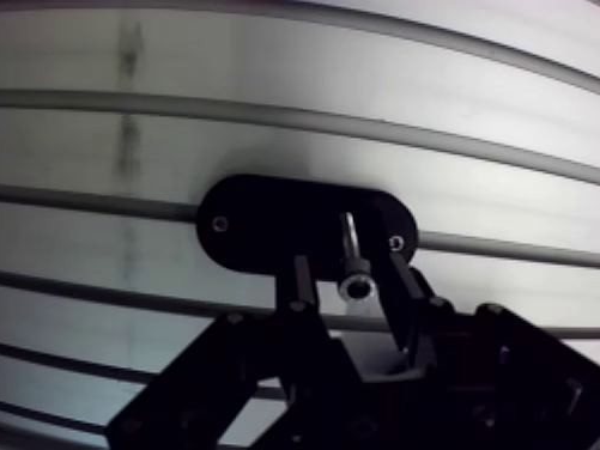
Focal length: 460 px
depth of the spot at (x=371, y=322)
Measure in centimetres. 24.2
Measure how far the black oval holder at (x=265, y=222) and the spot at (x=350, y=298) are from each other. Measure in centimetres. 5.5
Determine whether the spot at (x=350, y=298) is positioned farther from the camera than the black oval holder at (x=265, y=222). No
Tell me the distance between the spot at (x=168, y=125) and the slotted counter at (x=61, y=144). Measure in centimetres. 5.5
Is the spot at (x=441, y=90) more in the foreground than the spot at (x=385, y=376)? Yes
